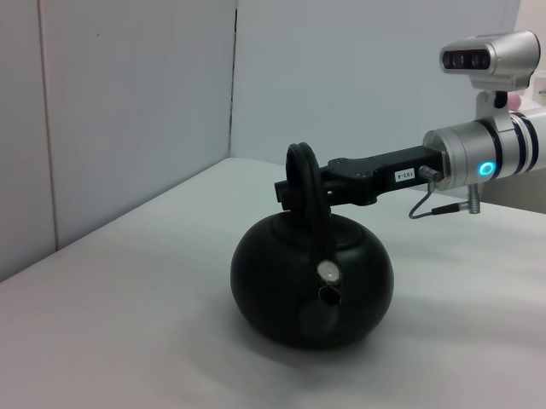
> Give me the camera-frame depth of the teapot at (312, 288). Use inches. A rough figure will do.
It's roughly 15 inches from the lens.
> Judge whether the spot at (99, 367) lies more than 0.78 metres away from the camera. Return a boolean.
False
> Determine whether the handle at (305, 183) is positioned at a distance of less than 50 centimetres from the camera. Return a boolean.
True
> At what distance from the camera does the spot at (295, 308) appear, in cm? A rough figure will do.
Maybe 38 centimetres.
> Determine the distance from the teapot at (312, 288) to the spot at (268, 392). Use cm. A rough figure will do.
They're about 8 centimetres apart.
